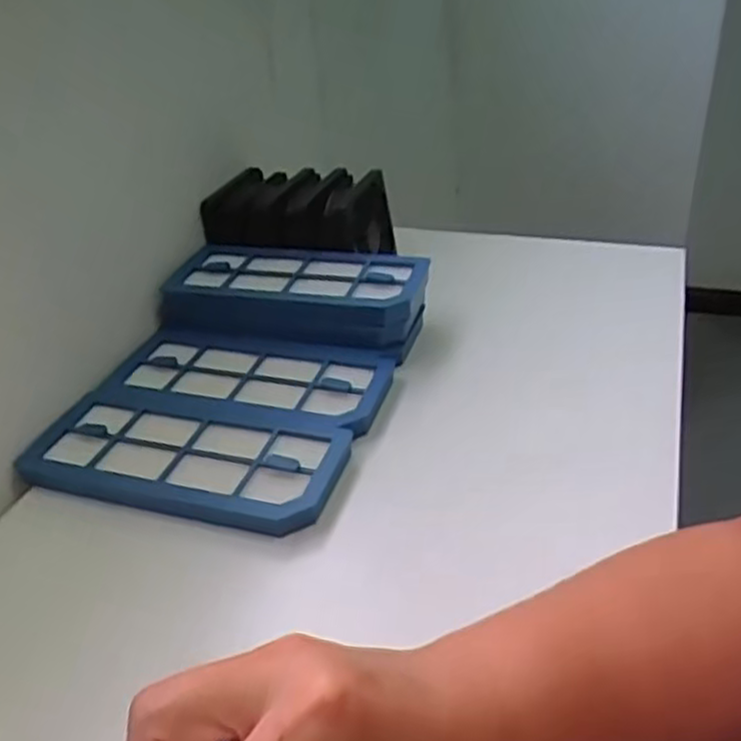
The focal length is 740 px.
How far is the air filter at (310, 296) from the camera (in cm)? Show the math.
Opposite edges: (161, 289), (424, 305)
Real size ~ 21.8 cm
Size in the image = sqrt((424 - 161)**2 + (305 - 289)**2) = 263 px
Distance from the camera = focal length * real size / size in the image = 740 * 21.8 / 263 = 61.3 cm
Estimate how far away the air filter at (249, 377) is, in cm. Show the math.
Opposite edges: (132, 353), (382, 402)
Real size ~ 19.3 cm
Size in the image = sqrt((382 - 132)**2 + (402 - 353)**2) = 255 px
Distance from the camera = focal length * real size / size in the image = 740 * 19.3 / 255 = 56.0 cm
